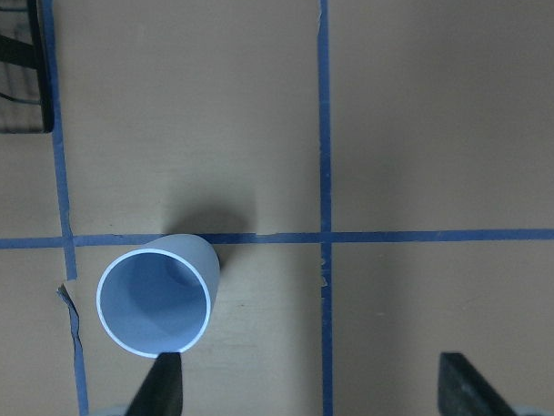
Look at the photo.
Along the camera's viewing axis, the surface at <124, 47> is 0.314 metres out.
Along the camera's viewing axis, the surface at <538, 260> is 0.331 metres out.
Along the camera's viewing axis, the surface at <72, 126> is 0.324 metres out.
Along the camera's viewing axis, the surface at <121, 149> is 0.327 metres out.
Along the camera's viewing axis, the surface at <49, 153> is 0.327 metres out.
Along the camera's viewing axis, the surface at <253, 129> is 0.320 metres out.
